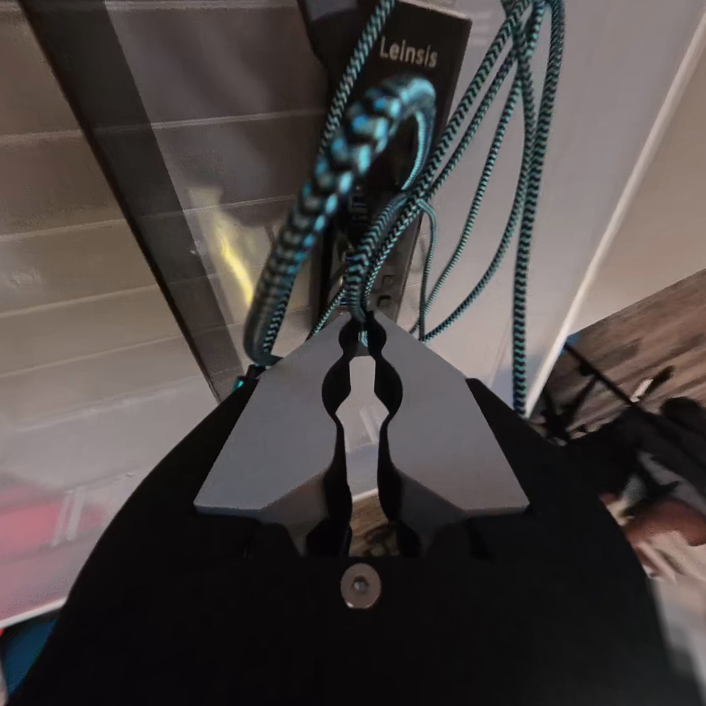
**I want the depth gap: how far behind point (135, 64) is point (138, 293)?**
2.2 inches.

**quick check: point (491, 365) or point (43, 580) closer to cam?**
Point (43, 580).

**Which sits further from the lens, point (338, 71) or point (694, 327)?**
Point (694, 327).

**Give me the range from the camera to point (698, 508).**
48.4 inches.

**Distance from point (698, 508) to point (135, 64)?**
72.8 inches.

